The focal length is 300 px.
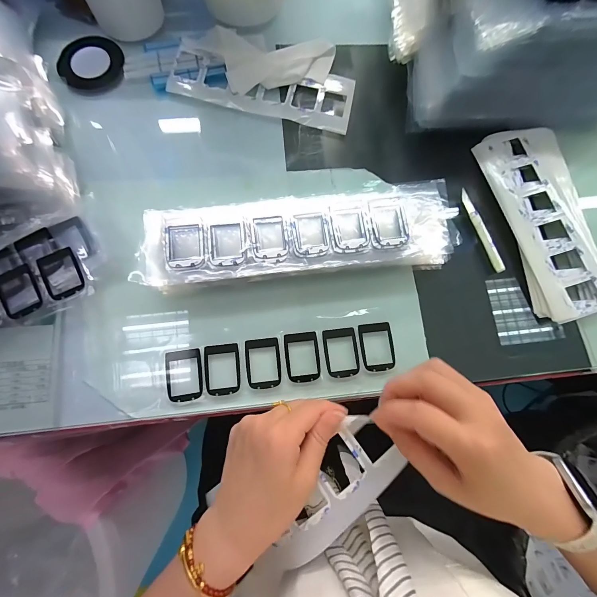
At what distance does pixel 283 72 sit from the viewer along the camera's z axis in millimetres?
393

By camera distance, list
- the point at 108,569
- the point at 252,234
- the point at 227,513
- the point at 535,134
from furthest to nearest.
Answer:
the point at 108,569, the point at 535,134, the point at 252,234, the point at 227,513

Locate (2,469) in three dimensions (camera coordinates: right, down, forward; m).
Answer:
(-0.459, 0.266, 0.468)

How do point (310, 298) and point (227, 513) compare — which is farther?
point (310, 298)

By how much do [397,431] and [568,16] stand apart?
1.240 feet

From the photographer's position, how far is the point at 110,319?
0.32 m

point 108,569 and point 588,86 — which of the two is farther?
point 108,569

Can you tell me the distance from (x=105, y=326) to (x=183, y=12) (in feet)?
1.48

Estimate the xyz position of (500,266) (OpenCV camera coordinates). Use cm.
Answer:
(23.6, -3.8, 35.1)

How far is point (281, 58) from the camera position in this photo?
1.285 feet

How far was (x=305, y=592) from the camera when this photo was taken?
0.22 m

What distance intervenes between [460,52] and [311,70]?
0.603 ft

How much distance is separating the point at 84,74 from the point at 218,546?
538mm

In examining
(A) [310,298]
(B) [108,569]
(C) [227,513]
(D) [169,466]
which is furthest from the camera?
(D) [169,466]

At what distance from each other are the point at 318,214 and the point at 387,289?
0.12 metres

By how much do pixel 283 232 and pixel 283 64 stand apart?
0.833ft

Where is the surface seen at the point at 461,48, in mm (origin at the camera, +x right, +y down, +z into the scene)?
(168, -258, 310)

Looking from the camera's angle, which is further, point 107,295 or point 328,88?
point 328,88

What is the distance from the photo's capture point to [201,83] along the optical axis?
1.287 ft

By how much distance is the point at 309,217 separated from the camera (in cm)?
30.9

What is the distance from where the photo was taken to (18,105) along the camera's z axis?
0.28m

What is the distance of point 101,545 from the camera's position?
43.9 cm

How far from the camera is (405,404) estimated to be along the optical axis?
21.3 cm
